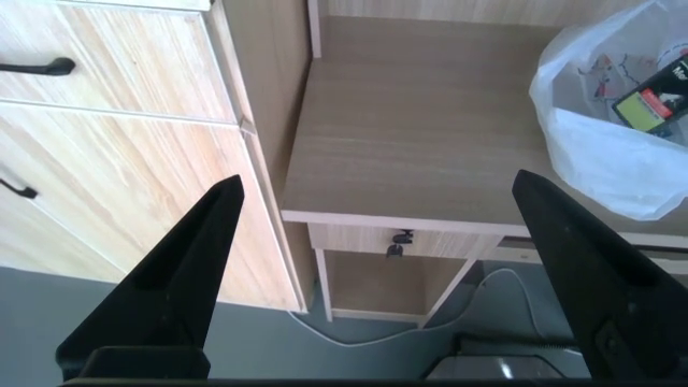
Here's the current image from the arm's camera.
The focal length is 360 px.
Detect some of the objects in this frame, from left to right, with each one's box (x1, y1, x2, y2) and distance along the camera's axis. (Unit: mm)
1. light wooden drawer cabinet: [0, 1, 236, 123]; 344 mm
2. wooden desk: [282, 16, 688, 326]; 544 mm
3. white plastic bag: [530, 0, 688, 220]; 430 mm
4. black product box: [613, 55, 688, 137]; 449 mm

